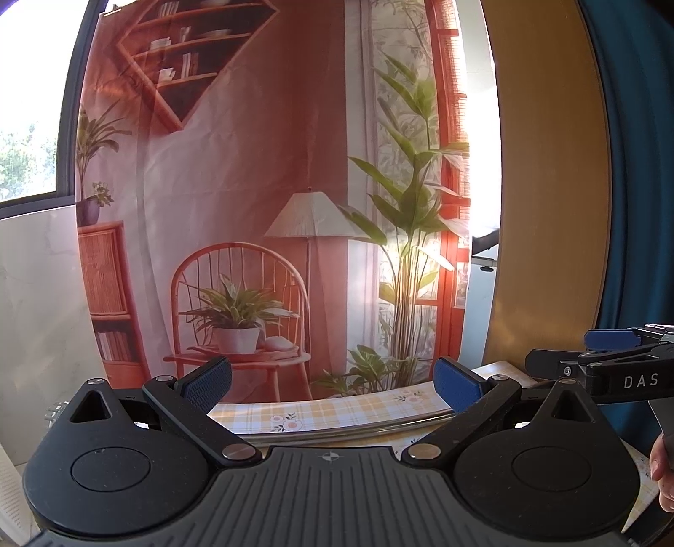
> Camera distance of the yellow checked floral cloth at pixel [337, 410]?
Approximately 24.5 inches.
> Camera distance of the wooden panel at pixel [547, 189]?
Approximately 24.9 inches.
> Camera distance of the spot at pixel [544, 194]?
Approximately 25.3 inches.
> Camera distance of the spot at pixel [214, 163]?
Approximately 30.1 inches.
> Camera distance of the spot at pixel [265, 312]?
Approximately 35.0 inches.
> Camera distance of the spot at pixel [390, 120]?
Approximately 30.9 inches.
